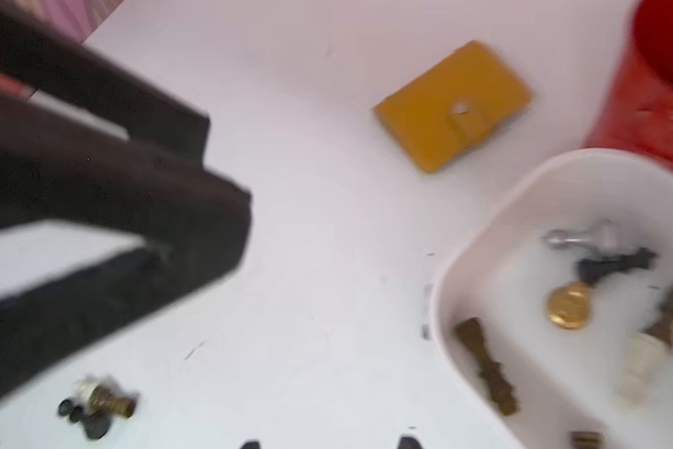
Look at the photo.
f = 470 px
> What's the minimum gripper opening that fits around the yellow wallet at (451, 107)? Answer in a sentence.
The yellow wallet at (451, 107) is roughly 10.8 centimeters across.
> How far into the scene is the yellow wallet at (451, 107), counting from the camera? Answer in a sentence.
The distance from the camera to the yellow wallet at (451, 107) is 38.1 centimeters.
